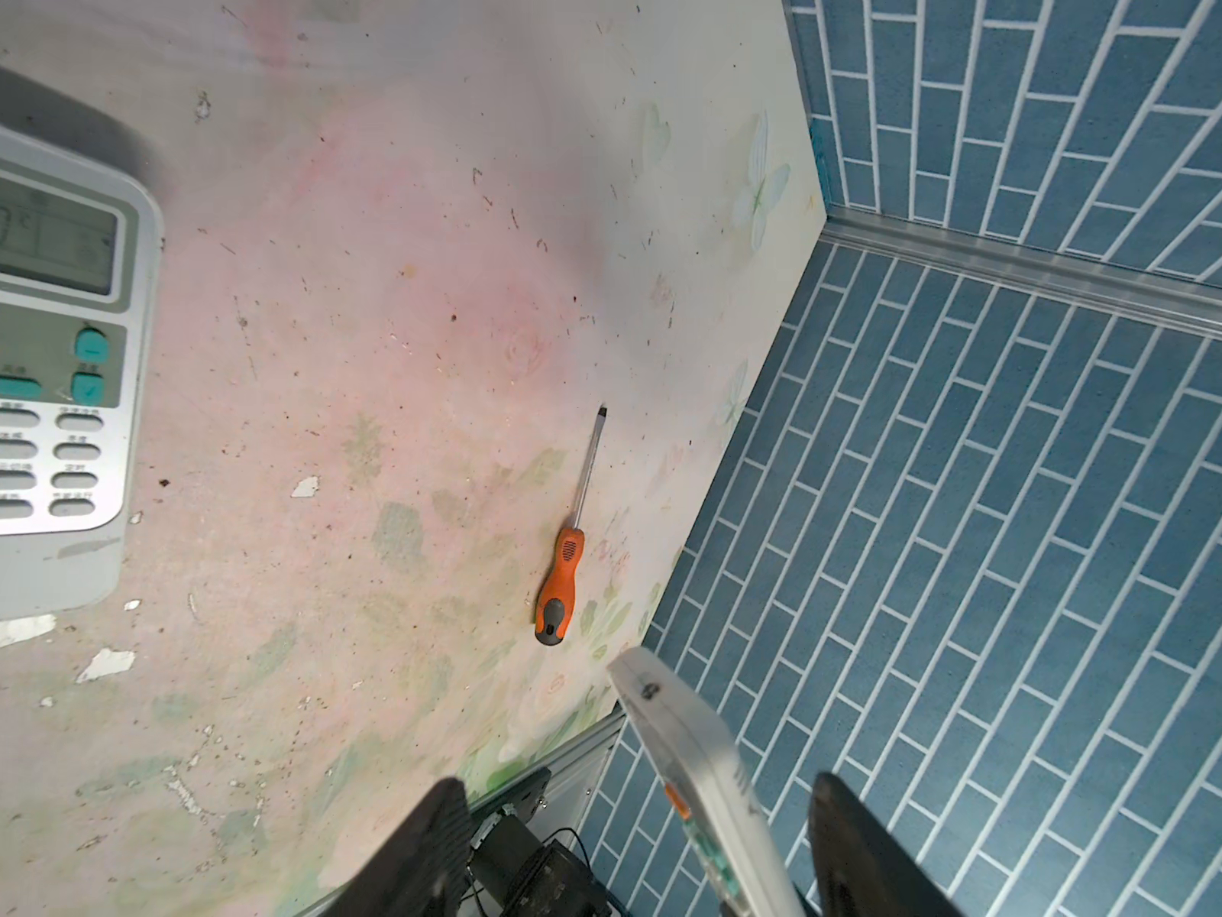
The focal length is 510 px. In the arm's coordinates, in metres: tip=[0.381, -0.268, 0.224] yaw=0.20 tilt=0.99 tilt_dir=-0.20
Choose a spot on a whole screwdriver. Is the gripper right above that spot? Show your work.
Whole screwdriver: pixel (559, 590)
Going straight down, the gripper lands at: (151, 409)
Gap right in the image ≈ 0.152 m
Gap up in the image ≈ -0.265 m
Image right, in the arm's axes = (cos(yaw), sin(yaw)) = (cos(0.20), sin(0.20)) = (0.980, 0.199)
Image up, in the arm's axes = (-sin(yaw), cos(yaw)) = (-0.199, 0.980)
Move = gap right × image right + gap up × image up = 0.152 × (0.980, 0.199) + (-0.265) × (-0.199, 0.980) = (0.202, -0.229) m
Goal = tip + move = (0.381, -0.268) + (0.202, -0.229) = (0.583, -0.497) m
Length of the move = √(0.202² + (-0.229)²) = 0.305 m
Lined up (within 0.02 m)? 0.305 ≥ 0.02, so no
